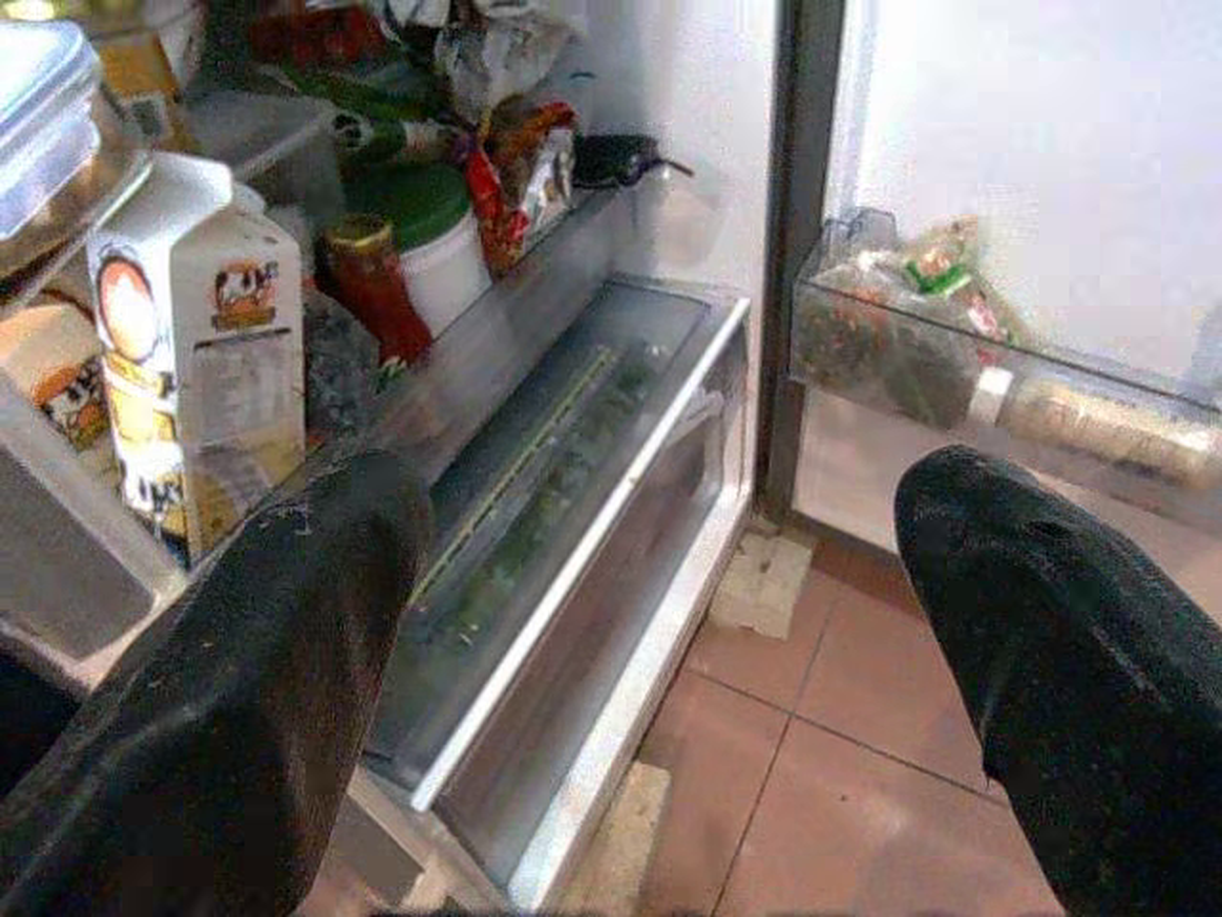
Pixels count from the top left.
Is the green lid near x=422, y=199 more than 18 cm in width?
No.
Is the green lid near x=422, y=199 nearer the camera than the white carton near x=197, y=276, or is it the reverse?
The white carton.
